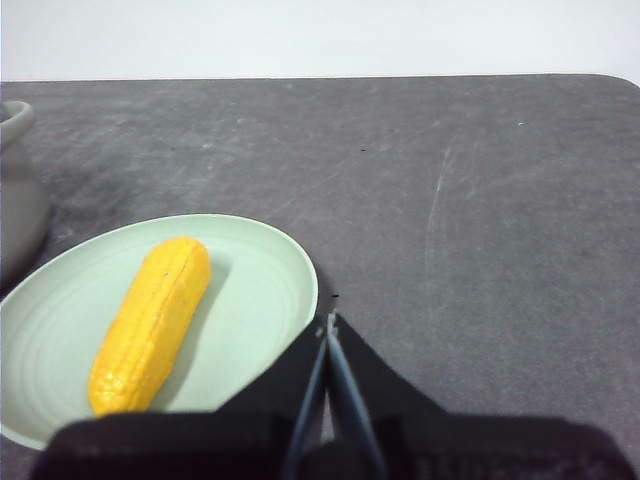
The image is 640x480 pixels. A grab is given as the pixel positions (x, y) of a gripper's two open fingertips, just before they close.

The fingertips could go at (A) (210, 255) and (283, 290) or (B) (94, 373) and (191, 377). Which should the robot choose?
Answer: B

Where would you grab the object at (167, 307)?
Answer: [[99, 336], [223, 321]]

